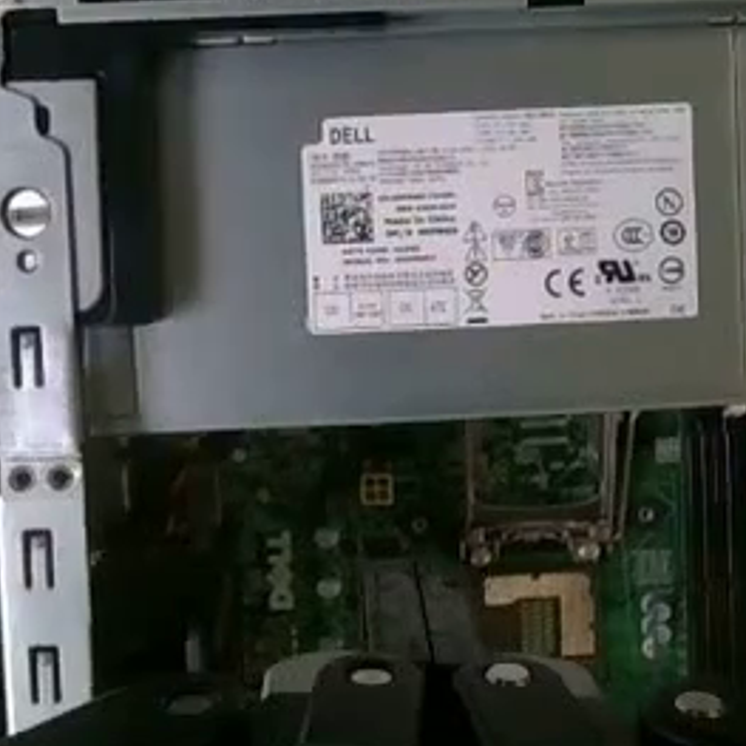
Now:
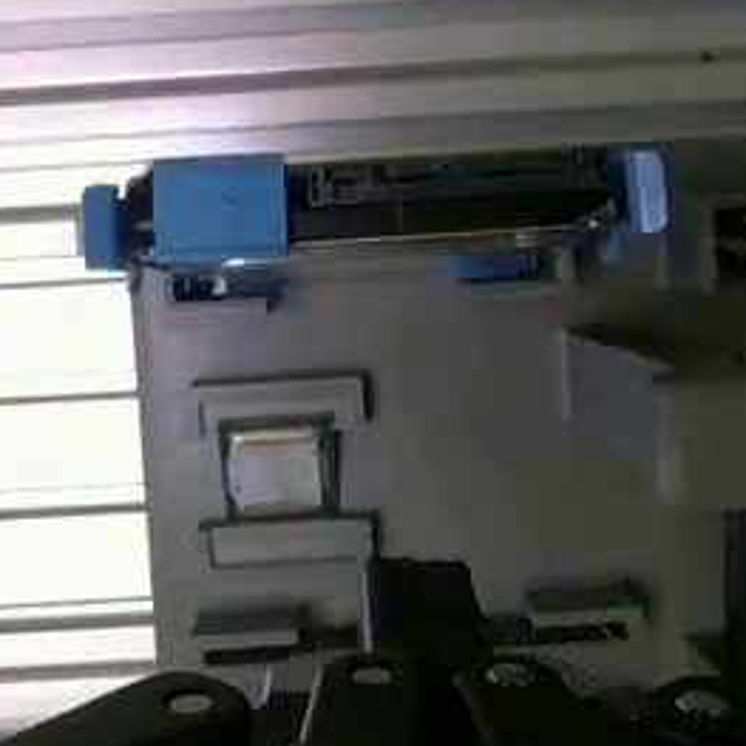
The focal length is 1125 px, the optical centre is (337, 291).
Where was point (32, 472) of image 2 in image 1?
out of view
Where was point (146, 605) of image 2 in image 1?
out of view
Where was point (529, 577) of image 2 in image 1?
out of view
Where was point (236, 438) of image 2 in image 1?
out of view
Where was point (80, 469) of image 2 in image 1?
out of view
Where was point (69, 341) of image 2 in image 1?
out of view
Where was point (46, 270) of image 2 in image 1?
out of view
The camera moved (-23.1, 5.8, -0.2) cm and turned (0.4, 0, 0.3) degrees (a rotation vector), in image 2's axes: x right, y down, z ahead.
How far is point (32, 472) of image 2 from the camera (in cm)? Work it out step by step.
Match in image 1: out of view, so can't triangulate
Estimated depth ≈ 38.1 cm
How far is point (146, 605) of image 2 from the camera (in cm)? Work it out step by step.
Match in image 1: out of view, so can't triangulate
Estimated depth ≈ 38.2 cm
